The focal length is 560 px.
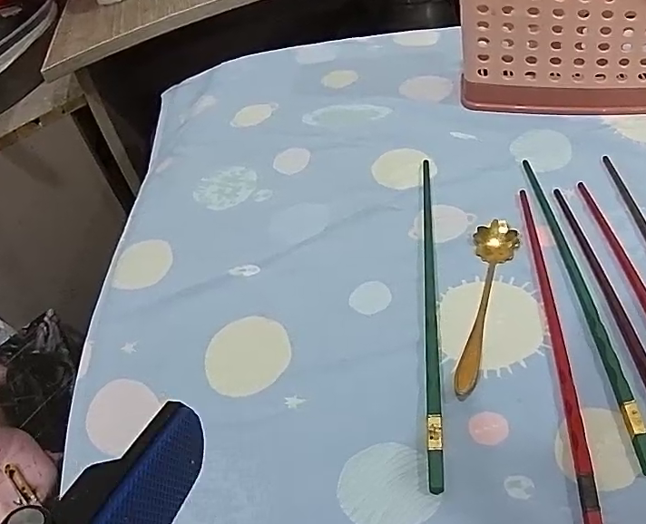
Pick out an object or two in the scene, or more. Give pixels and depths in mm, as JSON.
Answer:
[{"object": "pink perforated utensil holder", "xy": [572, 27], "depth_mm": 361}, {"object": "gold flower-bowl spoon", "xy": [484, 306], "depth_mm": 307}]

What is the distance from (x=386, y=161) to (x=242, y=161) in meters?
0.120

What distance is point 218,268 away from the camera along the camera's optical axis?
370 millimetres

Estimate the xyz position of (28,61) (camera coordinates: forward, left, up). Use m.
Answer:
(0.685, 0.434, 0.274)

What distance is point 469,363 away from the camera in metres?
0.282

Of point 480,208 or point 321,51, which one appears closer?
point 480,208

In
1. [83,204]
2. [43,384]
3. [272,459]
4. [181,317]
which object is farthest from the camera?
[83,204]

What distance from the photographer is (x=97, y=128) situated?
69.6 cm

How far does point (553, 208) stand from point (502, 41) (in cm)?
14.3

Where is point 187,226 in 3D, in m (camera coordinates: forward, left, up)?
(0.407, 0.101, 0.026)

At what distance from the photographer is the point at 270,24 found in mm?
808

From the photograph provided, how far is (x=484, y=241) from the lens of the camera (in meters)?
0.328

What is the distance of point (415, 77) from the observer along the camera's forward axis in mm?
487

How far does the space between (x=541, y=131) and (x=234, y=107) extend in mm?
281

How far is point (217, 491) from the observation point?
10.44 inches

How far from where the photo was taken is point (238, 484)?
0.266 m

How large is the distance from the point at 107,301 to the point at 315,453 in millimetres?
187
